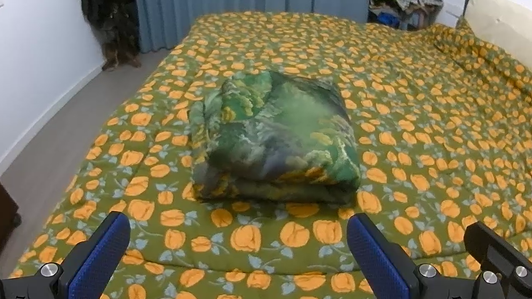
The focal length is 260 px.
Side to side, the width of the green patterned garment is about 268 mm.
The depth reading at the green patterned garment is 327 mm.
